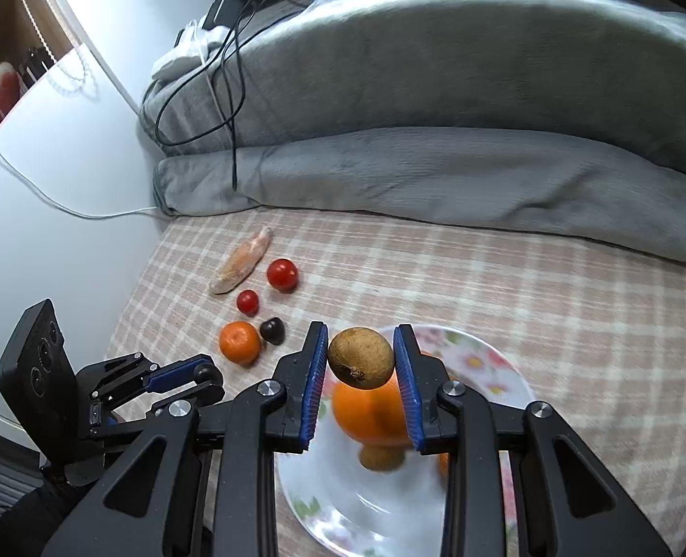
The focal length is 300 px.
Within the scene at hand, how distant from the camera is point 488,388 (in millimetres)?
169

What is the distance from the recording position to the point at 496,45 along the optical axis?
14.5 centimetres

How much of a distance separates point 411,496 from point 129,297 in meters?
0.509

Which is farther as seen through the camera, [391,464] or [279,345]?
[279,345]

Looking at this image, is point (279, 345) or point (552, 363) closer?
point (552, 363)

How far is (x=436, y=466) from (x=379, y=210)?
0.782ft

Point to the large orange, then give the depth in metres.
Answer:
(369, 415), 0.152 metres

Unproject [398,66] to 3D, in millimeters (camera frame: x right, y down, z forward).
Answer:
(45, -176, 198)

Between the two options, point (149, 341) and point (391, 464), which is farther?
point (149, 341)

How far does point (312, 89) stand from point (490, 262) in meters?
0.238

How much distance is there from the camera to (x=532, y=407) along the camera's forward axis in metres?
0.066

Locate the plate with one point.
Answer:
(393, 515)

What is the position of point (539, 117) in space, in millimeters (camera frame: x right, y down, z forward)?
(164, -133, 180)

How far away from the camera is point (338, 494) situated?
0.172 m

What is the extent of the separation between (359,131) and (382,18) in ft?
0.409

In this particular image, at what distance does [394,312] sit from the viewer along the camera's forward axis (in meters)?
0.247

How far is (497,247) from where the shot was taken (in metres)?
0.238

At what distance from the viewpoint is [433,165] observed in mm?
247

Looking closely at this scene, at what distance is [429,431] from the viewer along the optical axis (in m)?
0.068
